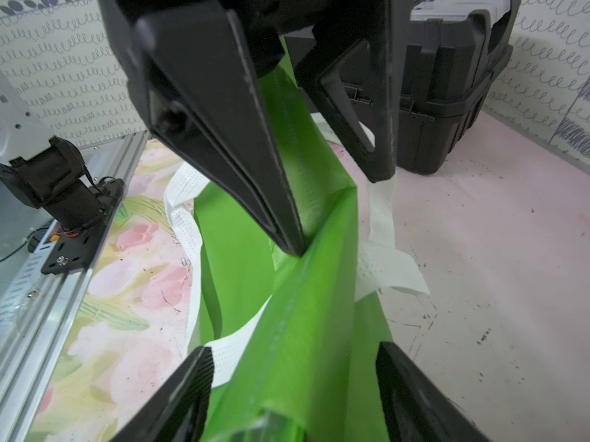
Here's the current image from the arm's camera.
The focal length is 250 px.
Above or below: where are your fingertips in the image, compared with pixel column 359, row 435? above
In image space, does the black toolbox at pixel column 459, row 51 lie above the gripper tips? yes
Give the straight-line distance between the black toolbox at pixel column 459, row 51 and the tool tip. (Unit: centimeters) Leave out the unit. 32.5
